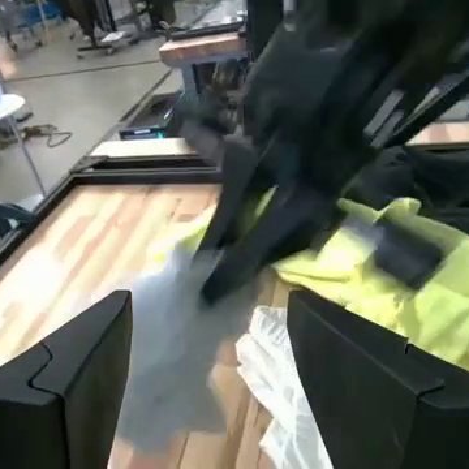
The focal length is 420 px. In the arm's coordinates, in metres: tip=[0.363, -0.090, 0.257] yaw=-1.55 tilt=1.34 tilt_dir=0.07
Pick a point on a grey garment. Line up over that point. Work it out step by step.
Grey garment: at (181, 330)
Going straight down, the gripper lands: below the image
Error right in the image: about -0.025 m
Error up in the image: about 0.072 m
Image right, in the arm's axes = (cos(yaw), sin(yaw)) = (cos(-1.55), sin(-1.55)) = (0.021, -1.000)
Image up, in the arm's axes = (-sin(yaw), cos(yaw)) = (1.000, 0.021)
Move = error right * image right + error up * image up = -0.025 * (0.021, -1.000) + 0.072 * (1.000, 0.021) = (0.071, 0.027) m
New position = tip + move = (0.363, -0.090) + (0.071, 0.027) = (0.434, -0.063) m
Distance to move = sqrt(0.071^2 + 0.027^2) = 0.076 m
Lined up before moving (within 0.02 m)? 0.076 >= 0.02, so no
